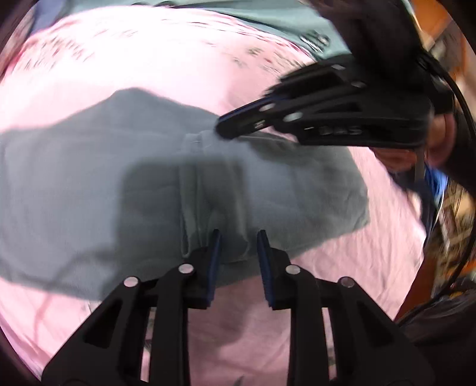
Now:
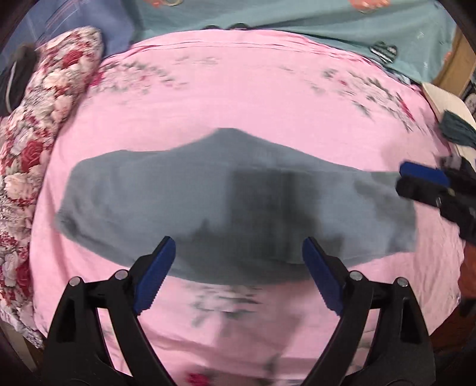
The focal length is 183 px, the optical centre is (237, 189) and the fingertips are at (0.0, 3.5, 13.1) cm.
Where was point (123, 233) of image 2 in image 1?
[8, 238]
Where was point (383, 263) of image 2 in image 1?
[334, 247]
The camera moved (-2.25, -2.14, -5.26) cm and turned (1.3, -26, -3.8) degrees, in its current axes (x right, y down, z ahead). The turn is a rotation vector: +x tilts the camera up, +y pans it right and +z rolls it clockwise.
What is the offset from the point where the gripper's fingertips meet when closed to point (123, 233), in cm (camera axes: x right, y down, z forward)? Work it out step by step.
In image 1: (8, 238)
Lens distortion: too large to triangulate
Depth by eye ≈ 17.8 cm
Right of the camera ≈ -13.2 cm
Down from the camera ≈ 5.1 cm
Offset = (right, down, depth) - fingertips = (-13.2, 5.1, 17.8) - (0.0, 3.5, 13.1) = (-13.2, 1.6, 4.7) cm
Between the fingers? no
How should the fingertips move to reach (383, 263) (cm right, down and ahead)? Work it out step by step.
In image 1: (334, 247)
Lens distortion: too large to triangulate
Depth by eye ≈ 16.9 cm
Right of the camera ≈ 19.3 cm
Down from the camera ≈ 9.8 cm
Offset = (right, down, depth) - fingertips = (19.3, 9.8, 16.9) - (0.0, 3.5, 13.1) = (19.3, 6.3, 3.8) cm
Between the fingers? no
